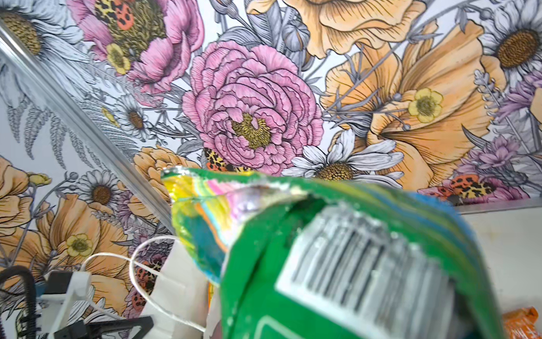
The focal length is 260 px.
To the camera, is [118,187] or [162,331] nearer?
[162,331]

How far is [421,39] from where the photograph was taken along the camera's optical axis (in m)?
0.414

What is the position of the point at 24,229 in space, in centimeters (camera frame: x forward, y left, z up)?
(67.7, 57.9, -13.3)

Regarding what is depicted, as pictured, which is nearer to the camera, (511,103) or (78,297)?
(78,297)

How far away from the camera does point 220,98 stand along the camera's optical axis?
62.1 cm

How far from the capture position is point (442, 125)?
478mm

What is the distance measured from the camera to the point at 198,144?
2.410 ft

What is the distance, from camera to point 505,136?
0.451 m

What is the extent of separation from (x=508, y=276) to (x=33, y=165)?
41.81 inches

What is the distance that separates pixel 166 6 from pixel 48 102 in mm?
465

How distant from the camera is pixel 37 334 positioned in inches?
13.21

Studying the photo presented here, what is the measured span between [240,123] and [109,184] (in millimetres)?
489

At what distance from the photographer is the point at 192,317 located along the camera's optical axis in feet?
1.451

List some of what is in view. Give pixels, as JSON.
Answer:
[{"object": "green snack packet", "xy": [333, 298]}]

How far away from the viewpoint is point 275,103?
1.895ft

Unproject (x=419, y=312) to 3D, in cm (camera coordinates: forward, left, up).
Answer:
(5.6, -3.4, -3.1)

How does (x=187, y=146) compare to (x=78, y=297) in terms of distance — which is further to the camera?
(x=187, y=146)

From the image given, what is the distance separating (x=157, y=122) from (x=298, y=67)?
421mm
